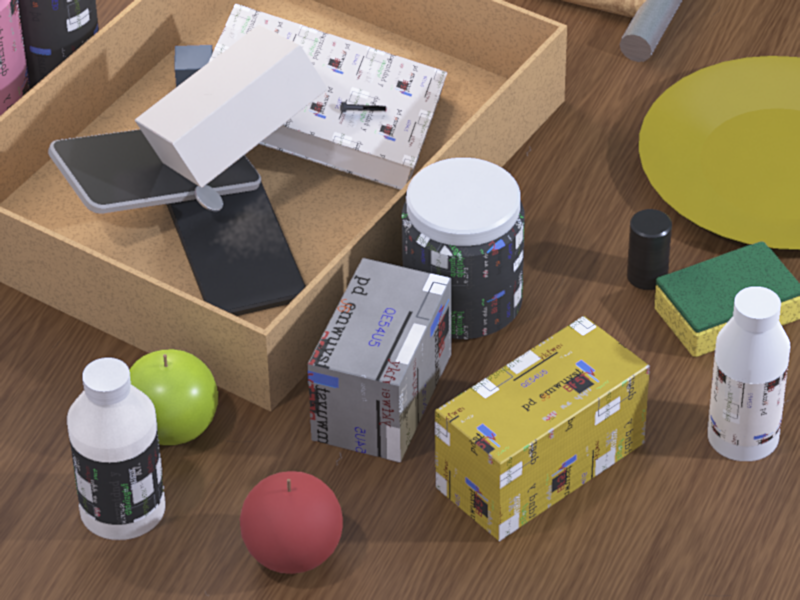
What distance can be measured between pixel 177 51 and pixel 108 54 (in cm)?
6.0

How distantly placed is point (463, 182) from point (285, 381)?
0.188 m

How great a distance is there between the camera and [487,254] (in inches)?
75.48

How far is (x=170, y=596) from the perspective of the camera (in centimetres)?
181.1

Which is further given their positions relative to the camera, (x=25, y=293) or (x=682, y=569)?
(x=25, y=293)

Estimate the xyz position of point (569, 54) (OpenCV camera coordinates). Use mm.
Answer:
(136, -197, 2209)

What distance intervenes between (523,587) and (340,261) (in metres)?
0.276

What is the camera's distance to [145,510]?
1.836 metres

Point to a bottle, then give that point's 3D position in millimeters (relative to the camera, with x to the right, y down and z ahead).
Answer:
(115, 454), at (-185, 100, 1788)

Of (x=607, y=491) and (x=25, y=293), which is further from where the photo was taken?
(x=25, y=293)

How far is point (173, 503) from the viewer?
1.869m

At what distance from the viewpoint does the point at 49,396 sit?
76.50 inches

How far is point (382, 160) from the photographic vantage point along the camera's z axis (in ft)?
6.795

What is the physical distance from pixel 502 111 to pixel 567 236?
0.107m

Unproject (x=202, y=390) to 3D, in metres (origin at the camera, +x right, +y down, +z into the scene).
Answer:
(-0.135, 0.062, 1.877)

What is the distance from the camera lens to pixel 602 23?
223.7 centimetres

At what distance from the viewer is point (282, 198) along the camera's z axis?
208.5 centimetres

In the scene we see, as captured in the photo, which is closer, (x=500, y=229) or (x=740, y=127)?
(x=500, y=229)
